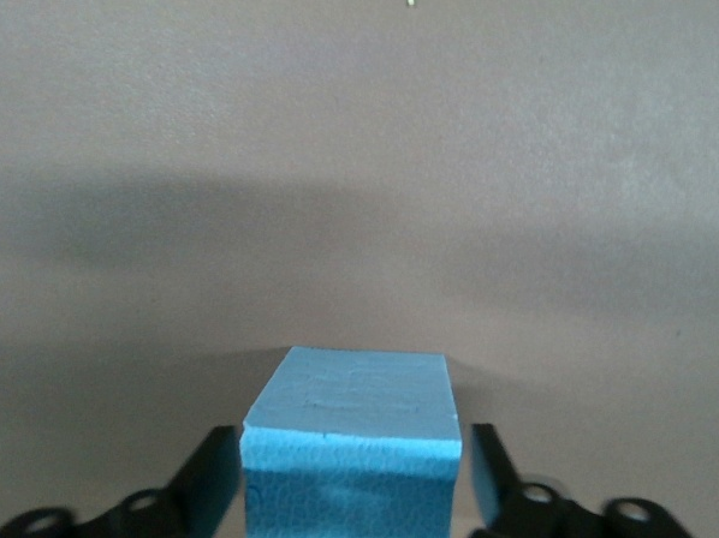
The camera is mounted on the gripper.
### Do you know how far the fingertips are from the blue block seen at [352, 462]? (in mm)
50 millimetres

